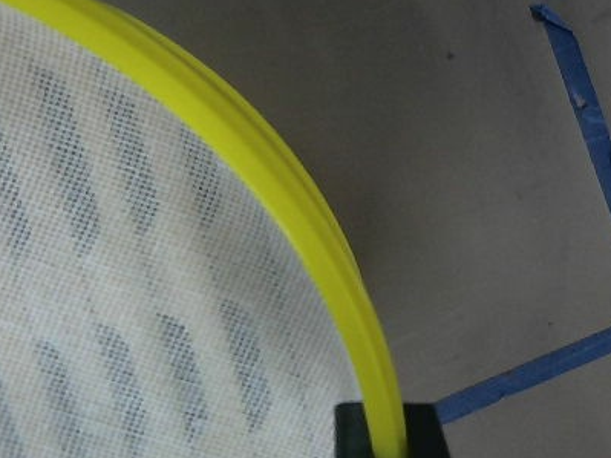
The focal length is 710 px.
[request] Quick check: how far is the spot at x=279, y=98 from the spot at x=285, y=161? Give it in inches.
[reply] In the real scene, the spot at x=279, y=98 and the spot at x=285, y=161 are separated by 5.2 in, point to point.
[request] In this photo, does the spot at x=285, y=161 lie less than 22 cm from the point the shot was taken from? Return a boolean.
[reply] True
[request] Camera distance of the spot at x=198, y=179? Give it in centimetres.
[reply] The spot at x=198, y=179 appears at a camera distance of 16.2 cm.
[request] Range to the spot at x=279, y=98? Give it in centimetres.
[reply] Looking through the camera, the spot at x=279, y=98 is about 25.8 cm away.
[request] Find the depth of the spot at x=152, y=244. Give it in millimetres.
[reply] From the lens, the spot at x=152, y=244 is about 167 mm away.
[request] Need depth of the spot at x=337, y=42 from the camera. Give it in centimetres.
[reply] From where the picture was taken, the spot at x=337, y=42 is about 25.6 cm away.
